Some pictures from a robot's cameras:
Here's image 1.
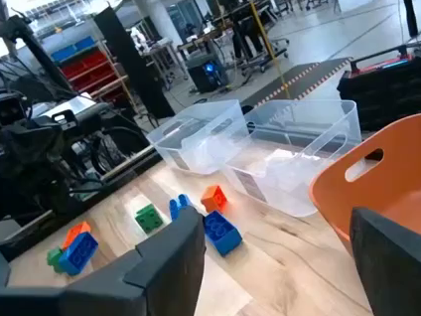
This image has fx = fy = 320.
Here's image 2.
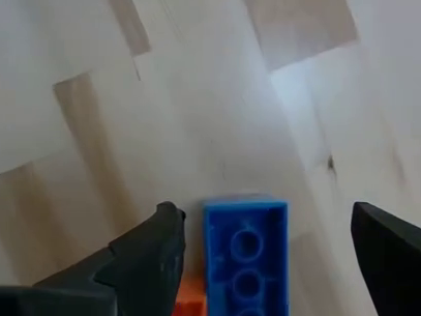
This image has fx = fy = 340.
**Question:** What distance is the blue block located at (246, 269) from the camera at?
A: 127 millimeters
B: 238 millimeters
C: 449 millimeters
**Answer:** A: 127 millimeters

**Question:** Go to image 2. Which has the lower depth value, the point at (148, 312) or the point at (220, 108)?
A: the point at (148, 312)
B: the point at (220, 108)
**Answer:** A: the point at (148, 312)

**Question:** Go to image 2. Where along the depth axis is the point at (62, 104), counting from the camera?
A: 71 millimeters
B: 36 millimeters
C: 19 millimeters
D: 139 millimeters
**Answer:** D: 139 millimeters

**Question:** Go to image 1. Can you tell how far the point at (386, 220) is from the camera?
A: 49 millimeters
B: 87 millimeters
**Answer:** B: 87 millimeters

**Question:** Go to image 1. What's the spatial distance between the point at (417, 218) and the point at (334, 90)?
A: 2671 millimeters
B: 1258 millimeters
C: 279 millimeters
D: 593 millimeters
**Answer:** A: 2671 millimeters

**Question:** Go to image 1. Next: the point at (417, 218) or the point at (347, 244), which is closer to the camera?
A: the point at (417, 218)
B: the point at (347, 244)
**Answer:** B: the point at (347, 244)

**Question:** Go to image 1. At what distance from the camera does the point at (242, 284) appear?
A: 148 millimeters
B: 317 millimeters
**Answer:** B: 317 millimeters

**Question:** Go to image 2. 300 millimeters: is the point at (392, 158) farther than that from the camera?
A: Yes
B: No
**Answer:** B: No

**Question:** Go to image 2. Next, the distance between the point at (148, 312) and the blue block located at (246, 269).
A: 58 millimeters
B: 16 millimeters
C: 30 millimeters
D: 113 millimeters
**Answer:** A: 58 millimeters

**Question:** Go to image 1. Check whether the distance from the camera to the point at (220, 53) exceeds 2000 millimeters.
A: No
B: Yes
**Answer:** B: Yes

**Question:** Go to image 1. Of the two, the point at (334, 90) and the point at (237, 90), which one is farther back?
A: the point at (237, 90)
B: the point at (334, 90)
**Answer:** A: the point at (237, 90)

